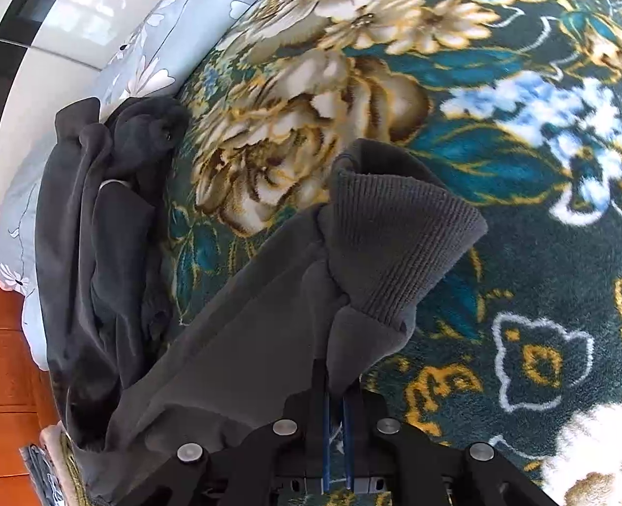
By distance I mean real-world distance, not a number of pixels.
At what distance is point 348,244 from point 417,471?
0.094 meters

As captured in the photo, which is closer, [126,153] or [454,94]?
[454,94]

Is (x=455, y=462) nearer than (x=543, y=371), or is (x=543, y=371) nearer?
(x=455, y=462)

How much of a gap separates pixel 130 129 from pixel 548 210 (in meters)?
0.416

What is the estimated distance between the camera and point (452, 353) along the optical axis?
131mm

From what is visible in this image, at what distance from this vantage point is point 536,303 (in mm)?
111

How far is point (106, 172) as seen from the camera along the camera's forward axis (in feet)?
1.031

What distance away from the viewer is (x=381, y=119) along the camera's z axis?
0.588 ft

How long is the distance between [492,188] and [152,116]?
1.222 feet

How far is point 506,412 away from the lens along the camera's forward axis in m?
0.107

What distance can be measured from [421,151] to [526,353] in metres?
0.121

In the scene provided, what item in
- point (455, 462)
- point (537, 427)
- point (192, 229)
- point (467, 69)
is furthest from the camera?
point (192, 229)

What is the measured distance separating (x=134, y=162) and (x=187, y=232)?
0.131 meters

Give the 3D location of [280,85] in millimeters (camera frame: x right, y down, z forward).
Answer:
(-29, -155, 247)

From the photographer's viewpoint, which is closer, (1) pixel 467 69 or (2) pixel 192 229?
(1) pixel 467 69

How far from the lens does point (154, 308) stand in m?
0.286

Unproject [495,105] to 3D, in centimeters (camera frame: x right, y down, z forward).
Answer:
(10.3, -9.0, 13.6)

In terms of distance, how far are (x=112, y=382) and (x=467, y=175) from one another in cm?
47.3

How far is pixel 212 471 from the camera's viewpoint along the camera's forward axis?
6.0cm

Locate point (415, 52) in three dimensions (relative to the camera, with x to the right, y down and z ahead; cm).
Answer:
(7.1, -14.6, 17.3)

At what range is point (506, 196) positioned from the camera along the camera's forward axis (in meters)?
0.128

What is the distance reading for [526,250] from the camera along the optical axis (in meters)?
0.118

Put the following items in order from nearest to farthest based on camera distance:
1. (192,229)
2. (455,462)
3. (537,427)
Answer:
1. (455,462)
2. (537,427)
3. (192,229)
